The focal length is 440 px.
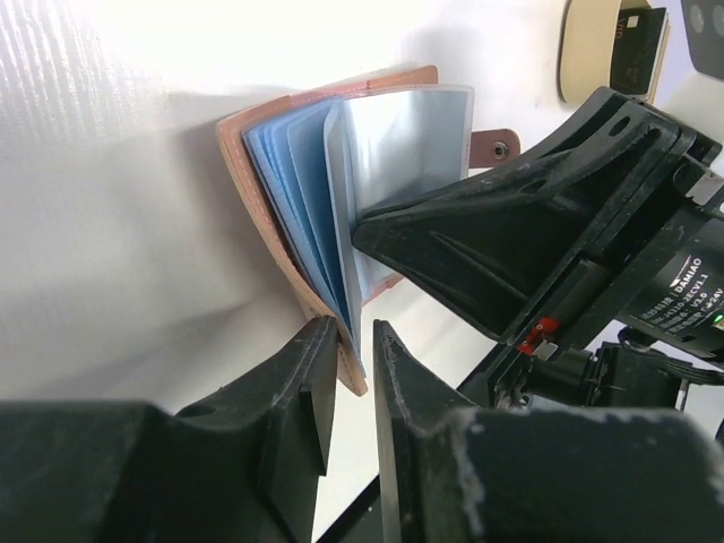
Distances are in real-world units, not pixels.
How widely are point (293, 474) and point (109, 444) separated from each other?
0.05m

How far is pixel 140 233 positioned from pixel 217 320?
1.70 inches

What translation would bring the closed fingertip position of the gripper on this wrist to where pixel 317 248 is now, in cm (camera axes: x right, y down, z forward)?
(-1.2, -2.6, 1.1)

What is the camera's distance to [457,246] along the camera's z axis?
0.602ft

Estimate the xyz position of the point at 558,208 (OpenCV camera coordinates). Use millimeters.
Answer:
(72, -25, 161)

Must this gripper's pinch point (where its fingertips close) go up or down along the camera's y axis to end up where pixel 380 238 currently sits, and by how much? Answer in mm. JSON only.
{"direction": "up", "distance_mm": 33}

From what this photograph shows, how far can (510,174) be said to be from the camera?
17.9cm

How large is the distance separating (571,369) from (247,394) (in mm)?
433

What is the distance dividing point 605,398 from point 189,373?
40.0cm

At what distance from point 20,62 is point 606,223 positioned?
0.573 feet

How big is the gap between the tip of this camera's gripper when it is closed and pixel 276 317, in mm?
46

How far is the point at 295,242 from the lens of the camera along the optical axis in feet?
0.50

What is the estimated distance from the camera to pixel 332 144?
16.0cm

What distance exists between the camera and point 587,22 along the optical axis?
1.213 feet

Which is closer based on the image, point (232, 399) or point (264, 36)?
point (232, 399)

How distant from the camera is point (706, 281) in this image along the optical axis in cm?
15.4

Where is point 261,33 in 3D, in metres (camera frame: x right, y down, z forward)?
(-0.034, -0.084, 0.151)

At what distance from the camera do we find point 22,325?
0.11m

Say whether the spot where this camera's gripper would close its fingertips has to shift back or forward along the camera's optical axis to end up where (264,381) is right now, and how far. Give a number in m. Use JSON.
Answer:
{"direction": "back", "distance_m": 0.061}

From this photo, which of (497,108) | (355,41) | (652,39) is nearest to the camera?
(355,41)

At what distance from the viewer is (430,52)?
0.23 meters

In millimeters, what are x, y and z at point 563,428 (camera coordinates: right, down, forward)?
(15, 11, 33)

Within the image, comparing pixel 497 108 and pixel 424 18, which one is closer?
pixel 424 18

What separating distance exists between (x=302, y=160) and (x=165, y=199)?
1.82 inches

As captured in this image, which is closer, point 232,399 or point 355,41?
point 232,399

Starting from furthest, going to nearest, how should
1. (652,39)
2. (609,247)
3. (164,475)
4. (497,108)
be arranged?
1. (652,39)
2. (497,108)
3. (609,247)
4. (164,475)

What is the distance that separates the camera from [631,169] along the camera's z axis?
14.6cm
